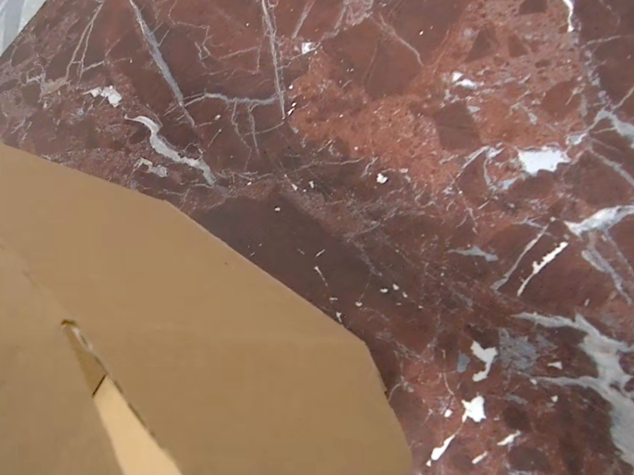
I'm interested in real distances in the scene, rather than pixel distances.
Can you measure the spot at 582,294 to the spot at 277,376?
~168 mm.
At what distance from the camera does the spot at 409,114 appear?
~327 mm.
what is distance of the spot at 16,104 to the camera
~479 mm.
